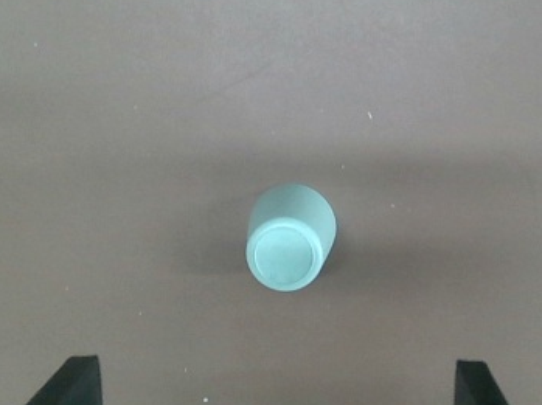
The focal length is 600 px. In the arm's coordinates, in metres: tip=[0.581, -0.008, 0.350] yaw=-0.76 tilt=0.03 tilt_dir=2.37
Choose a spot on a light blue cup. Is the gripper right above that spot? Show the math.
Light blue cup: at (294, 224)
Where the gripper would land: (319, 178)
Offset right in the picture ≈ -0.015 m
Offset up in the picture ≈ -0.020 m
Picture right, in the arm's axes = (cos(yaw), sin(yaw)) = (cos(-0.76), sin(-0.76)) = (0.725, -0.689)
Picture up, in the arm's axes = (-sin(yaw), cos(yaw)) = (0.689, 0.725)
Move = offset right * picture right + offset up * picture up = -0.015 * (0.725, -0.689) + (-0.020) * (0.689, 0.725) = (-0.025, -0.004) m
Target = tip + move = (0.581, -0.008) + (-0.025, -0.004) = (0.556, -0.012) m
Distance to move = sqrt((-0.025)^2 + (-0.004)^2) = 0.025 m
Lined up (within 0.02 m)? 0.025 >= 0.02, so no
